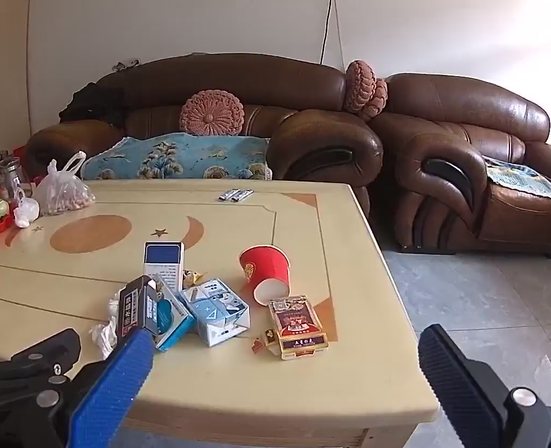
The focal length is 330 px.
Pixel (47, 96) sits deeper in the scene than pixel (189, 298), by 1.77 metres.
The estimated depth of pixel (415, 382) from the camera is 0.34 metres.
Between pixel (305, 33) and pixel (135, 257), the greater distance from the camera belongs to pixel (305, 33).
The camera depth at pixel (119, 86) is 1.89 metres.
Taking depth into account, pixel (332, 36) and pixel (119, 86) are 1.45 metres apart.
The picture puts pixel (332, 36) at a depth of 1.93 metres.
